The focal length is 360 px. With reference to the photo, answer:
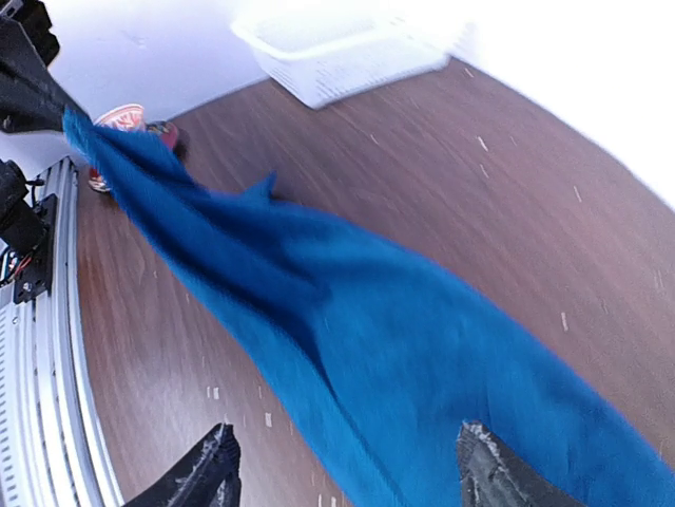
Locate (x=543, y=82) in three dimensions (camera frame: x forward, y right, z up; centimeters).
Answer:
(45.9, 31.6, 26.4)

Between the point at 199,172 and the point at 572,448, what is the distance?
0.499m

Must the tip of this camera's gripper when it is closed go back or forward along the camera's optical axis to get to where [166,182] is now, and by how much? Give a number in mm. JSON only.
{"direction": "forward", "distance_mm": 99}

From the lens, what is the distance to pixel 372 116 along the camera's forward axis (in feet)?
1.554

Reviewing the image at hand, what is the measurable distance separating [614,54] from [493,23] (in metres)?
0.221

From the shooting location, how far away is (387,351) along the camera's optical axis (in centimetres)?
27.6

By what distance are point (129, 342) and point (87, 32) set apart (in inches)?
19.16

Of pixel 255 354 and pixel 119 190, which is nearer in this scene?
pixel 119 190

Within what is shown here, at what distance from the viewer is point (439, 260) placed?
1.071ft

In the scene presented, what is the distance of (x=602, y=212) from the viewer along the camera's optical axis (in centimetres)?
34.5

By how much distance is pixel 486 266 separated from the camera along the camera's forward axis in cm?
31.8

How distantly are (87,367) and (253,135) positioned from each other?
360 mm

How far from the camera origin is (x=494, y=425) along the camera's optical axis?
232mm

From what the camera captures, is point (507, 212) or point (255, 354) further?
point (507, 212)

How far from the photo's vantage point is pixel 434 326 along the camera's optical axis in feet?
0.933

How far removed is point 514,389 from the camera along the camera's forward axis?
9.68 inches

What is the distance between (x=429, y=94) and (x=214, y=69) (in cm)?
38.7

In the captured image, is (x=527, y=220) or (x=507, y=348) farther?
(x=527, y=220)

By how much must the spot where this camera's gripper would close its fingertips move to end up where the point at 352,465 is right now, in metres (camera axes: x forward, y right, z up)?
(0.134, 0.006, -0.099)

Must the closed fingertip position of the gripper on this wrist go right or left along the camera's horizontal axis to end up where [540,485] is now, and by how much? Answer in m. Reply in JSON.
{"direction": "right", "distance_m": 0.039}

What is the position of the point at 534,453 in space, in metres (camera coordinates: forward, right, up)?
(0.213, 0.144, -0.152)

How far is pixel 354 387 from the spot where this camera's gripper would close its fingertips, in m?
0.177

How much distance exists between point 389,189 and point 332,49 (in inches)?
7.57

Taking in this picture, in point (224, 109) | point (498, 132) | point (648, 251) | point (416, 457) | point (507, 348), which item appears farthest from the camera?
point (224, 109)

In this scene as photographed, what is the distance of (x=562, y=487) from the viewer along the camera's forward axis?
193mm

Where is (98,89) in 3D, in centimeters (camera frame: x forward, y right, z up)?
(46.5, -41.4, 27.4)

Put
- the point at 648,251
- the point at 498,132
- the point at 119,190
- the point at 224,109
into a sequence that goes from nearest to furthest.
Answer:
1. the point at 119,190
2. the point at 648,251
3. the point at 498,132
4. the point at 224,109
